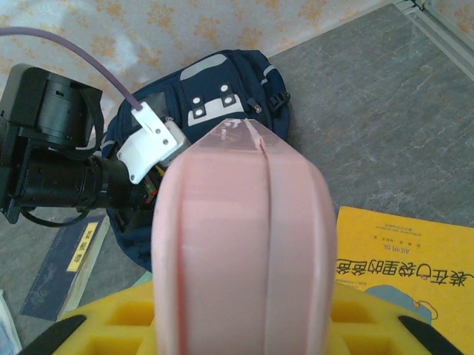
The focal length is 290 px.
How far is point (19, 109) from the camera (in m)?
0.234
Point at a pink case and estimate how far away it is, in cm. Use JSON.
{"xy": [244, 238], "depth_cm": 4.9}
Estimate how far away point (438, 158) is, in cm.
36.7
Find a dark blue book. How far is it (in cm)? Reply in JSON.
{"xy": [58, 288], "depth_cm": 49.1}
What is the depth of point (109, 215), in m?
0.419
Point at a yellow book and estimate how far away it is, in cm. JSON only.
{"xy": [413, 262], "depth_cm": 30.3}
